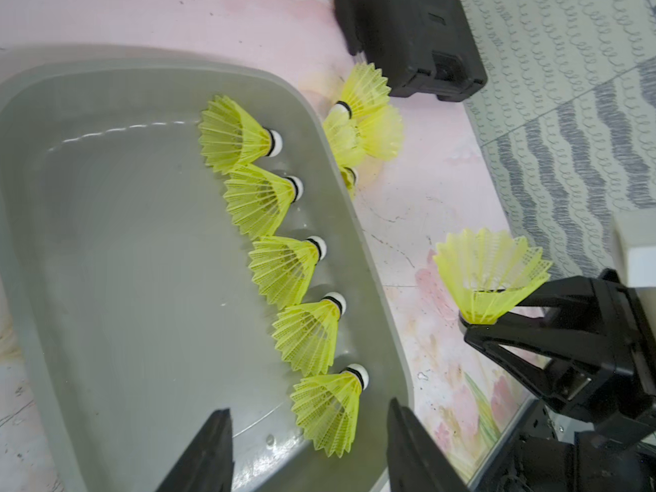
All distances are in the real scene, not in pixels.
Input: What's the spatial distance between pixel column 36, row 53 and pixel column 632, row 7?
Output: 0.757 m
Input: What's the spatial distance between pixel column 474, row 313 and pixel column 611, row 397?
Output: 0.088 m
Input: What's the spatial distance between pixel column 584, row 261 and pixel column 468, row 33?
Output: 0.440 m
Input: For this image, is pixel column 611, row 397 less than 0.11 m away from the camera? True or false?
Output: False
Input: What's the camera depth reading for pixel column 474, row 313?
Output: 0.240 m
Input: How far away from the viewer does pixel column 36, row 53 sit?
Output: 0.249 m
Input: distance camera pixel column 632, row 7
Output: 0.520 m
